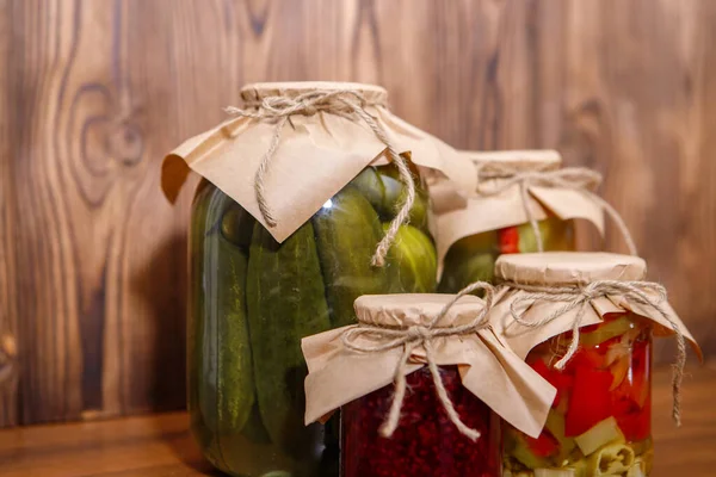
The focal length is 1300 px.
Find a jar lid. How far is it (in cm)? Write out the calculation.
Pixel: (568, 267)
Endpoints: (495, 268), (646, 267)
Size in pixels = √((646 - 495)² + (268 - 267)²) = 151 px
Real size ≈ 9.0 cm
Depth = focal length · real size / size in pixels = 1300 · 9.0 / 151 = 77.5 cm
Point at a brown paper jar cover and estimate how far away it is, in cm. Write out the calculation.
Pixel: (304, 154)
Endpoints: (164, 166), (467, 159)
Size in pixels = √((467 - 164)² + (166 - 159)²) = 303 px
Real size ≈ 18.5 cm
Depth = focal length · real size / size in pixels = 1300 · 18.5 / 303 = 79.4 cm
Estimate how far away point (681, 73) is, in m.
1.126
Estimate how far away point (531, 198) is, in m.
0.926
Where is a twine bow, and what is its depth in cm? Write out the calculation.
Pixel: (333, 106)
Endpoints: (261, 99), (412, 206)
Size in pixels = √((412 - 261)² + (206 - 99)²) = 185 px
Real size ≈ 11.3 cm
Depth = focal length · real size / size in pixels = 1300 · 11.3 / 185 = 79.4 cm
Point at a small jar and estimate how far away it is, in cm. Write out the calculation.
Pixel: (420, 433)
Endpoints: (343, 435), (499, 431)
Size in pixels = √((499 - 343)² + (435 - 431)²) = 156 px
Real size ≈ 8.6 cm
Depth = focal length · real size / size in pixels = 1300 · 8.6 / 156 = 71.7 cm
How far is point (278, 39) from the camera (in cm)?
97.7
